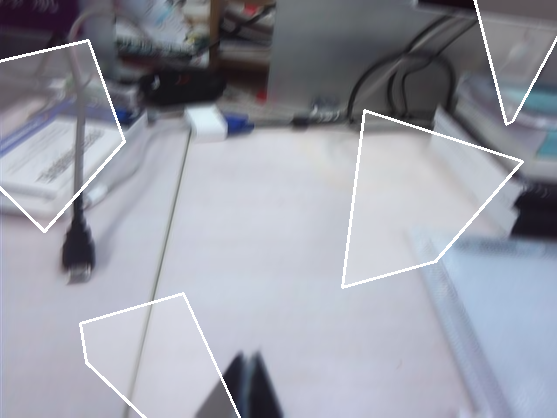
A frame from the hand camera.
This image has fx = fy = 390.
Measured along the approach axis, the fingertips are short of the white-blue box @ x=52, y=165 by 25 centimetres.
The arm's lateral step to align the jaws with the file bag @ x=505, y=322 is 17 centimetres to the right.
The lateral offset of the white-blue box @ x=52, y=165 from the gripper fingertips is 19 centimetres to the left.
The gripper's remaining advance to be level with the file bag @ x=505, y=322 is 15 centimetres.
